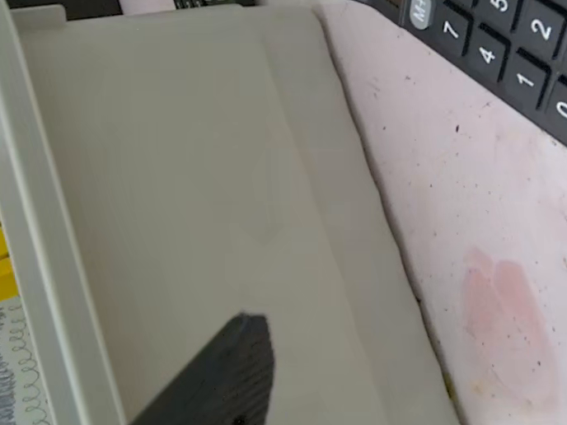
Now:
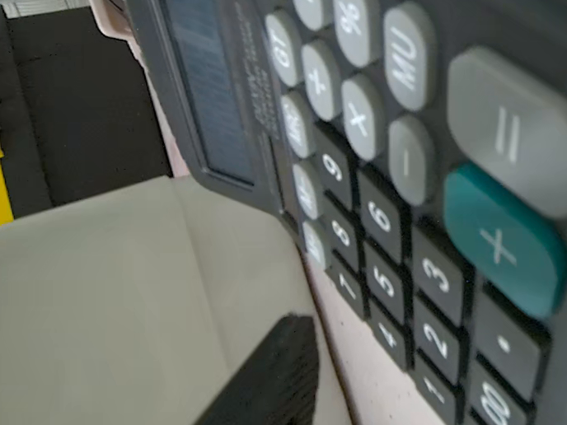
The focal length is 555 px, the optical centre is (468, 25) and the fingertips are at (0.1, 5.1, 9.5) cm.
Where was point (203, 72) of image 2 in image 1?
out of view
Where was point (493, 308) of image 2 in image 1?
out of view
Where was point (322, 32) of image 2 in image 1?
out of view
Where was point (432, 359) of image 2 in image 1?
[530, 51]
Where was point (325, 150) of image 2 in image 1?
out of view
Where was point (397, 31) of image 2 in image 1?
out of view
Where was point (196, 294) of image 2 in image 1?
[271, 96]
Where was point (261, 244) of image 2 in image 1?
[315, 64]
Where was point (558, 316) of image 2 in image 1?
out of view
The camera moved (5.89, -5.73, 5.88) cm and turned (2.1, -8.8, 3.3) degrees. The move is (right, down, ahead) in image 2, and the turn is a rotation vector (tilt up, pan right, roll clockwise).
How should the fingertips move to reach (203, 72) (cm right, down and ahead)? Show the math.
In image 1: out of view, so can't triangulate
Depth by eye ≈ 15.9 cm
Right of the camera = (x − centre x) × depth ÷ focal length = (203 − 468) × 15.9 ÷ 555 = -7.6 cm
Down from the camera = (y − centre y) × depth ÷ focal length = (72 − 25) × 15.9 ÷ 555 = 1.3 cm
Offset = (right, down, depth) − fingertips = (-7.6, 1.3, 15.9) − (0.1, 5.1, 9.5) = (-7.7, -3.8, 6.4) cm
Would the fingertips close on that exact spot? no
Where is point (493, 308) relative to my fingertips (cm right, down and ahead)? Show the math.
In image 1: out of view, so can't triangulate
Depth by eye ≈ 9.6 cm
Right of the camera ≈ 0.4 cm
Down from the camera ≈ 4.6 cm
Offset = (right, down, depth) − fingertips = (0.4, 4.6, 9.6) − (0.1, 5.1, 9.5) = (0.3, -0.5, 0.1) cm
Would the fingertips close on that exact spot? yes
